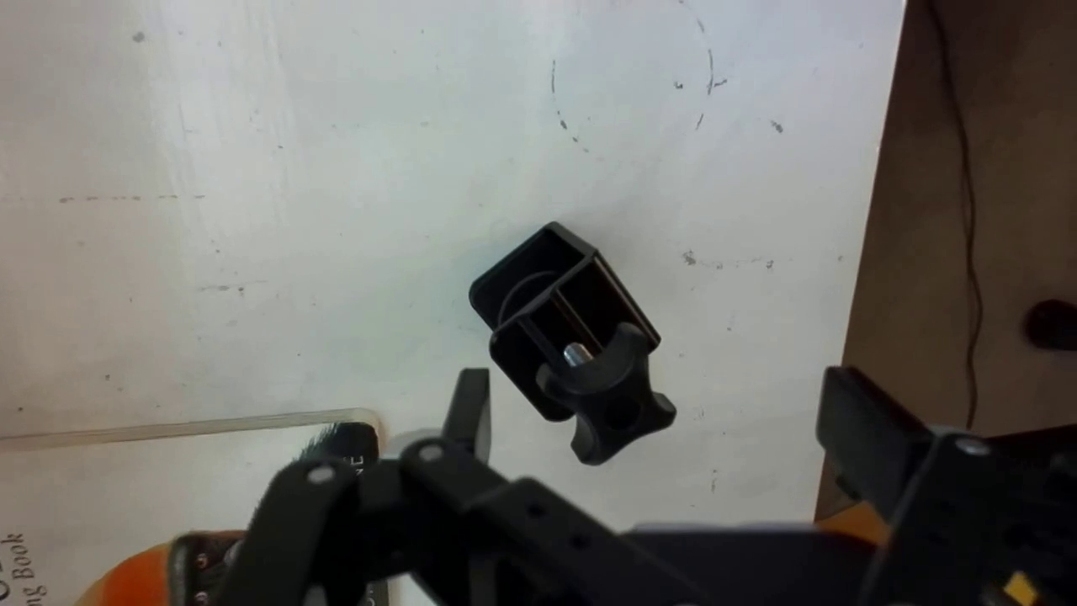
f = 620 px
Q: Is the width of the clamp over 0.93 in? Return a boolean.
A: true
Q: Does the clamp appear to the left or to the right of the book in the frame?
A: right
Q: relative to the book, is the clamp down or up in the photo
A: up
